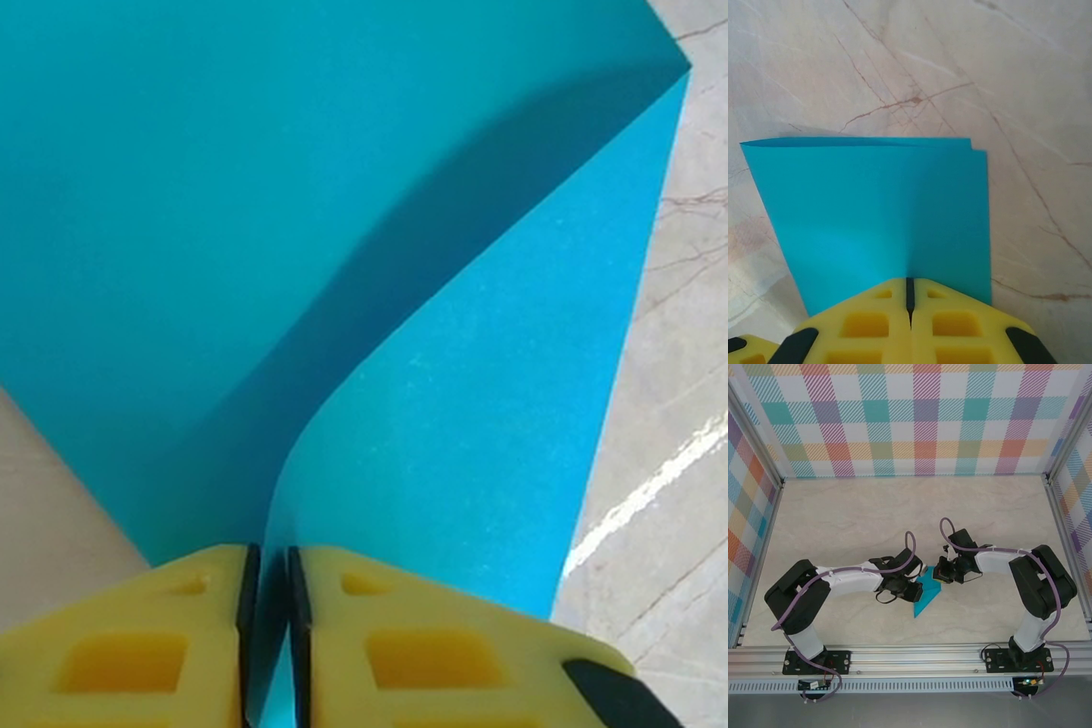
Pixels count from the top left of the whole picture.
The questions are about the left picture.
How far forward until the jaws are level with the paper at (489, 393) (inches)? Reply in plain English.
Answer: The approach-axis offset between the TCP and the paper at (489, 393) is 1.0 in.
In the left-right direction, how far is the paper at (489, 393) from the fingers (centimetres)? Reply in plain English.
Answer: The left/right gap between the gripper fingers and the paper at (489, 393) measures 3.2 cm right.
